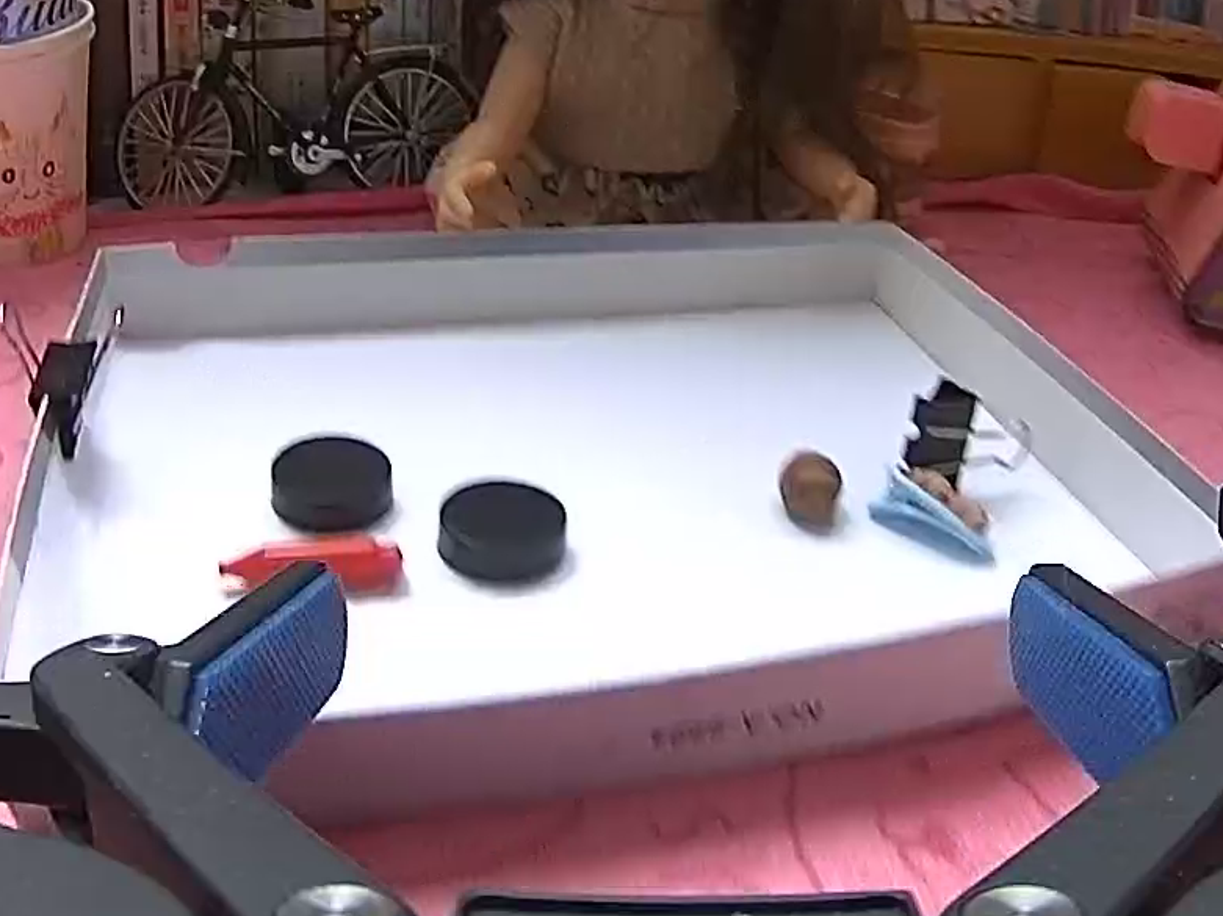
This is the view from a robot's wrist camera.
How much jaw opening does the black round disc seen at 498,526 require? Tell me briefly. -> I'd put it at 0.032 m.
Say how far the black round disc seen at 498,526 is from the white shallow box seen at 645,371. Tell me briefly. -> 0.117 m
Depth check: which is nearer the camera, the white shallow box seen at 645,371 or the black round disc seen at 498,526? Tell me briefly. -> The black round disc is closest.
